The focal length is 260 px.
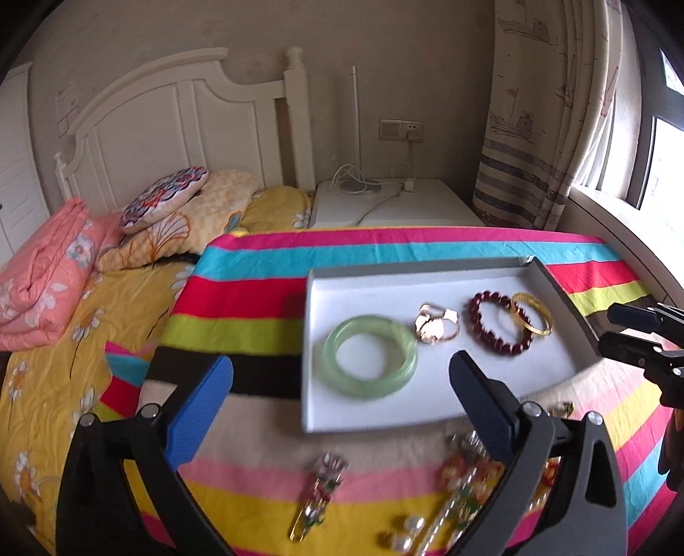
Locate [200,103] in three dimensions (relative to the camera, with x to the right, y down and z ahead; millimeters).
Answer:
(-542, -688, 738)

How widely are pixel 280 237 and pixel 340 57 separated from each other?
2.687 feet

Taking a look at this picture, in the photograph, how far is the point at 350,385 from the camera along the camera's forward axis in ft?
0.61

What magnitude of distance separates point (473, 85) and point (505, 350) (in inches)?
42.13

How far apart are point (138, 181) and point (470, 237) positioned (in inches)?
52.68

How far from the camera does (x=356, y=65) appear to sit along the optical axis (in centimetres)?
72.5

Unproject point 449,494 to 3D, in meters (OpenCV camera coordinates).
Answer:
(0.076, 0.148, 0.128)

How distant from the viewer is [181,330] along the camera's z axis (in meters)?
0.25

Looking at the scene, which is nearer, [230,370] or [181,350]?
[230,370]

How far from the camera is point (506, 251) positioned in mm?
343

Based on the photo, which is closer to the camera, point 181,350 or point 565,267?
point 181,350

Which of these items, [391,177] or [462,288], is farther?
[391,177]

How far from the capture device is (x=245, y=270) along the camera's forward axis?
0.33m

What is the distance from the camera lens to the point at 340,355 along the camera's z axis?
22.6 cm

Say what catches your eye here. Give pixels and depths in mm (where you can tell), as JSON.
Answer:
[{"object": "gold ornament", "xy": [436, 329], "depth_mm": 236}, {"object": "brooch", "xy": [319, 492], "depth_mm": 133}, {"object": "gold bangle", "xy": [532, 314]}, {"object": "white floor", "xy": [488, 378]}, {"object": "dark red bead bracelet", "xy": [498, 323]}, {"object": "green jade bangle", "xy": [370, 356]}]

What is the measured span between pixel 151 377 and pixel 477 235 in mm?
476

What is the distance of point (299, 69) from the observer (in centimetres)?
68.6

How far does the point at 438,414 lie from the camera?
177mm
